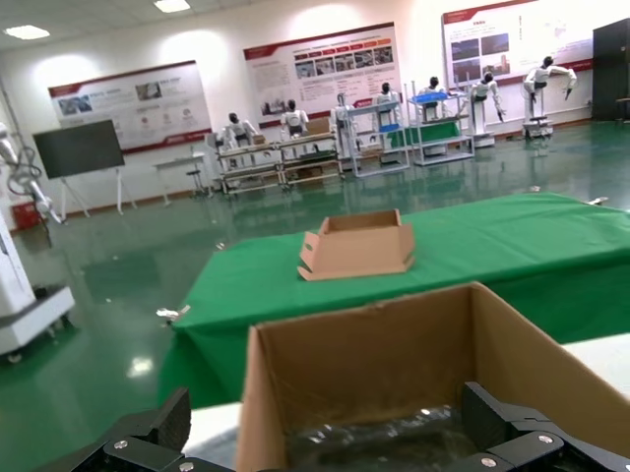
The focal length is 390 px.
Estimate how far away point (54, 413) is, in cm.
182.2
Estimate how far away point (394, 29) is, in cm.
755.0
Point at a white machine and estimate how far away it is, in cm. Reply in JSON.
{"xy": [27, 315], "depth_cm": 235.1}
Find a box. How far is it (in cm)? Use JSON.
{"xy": [368, 243], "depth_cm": 110.6}
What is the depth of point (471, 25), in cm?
741.9
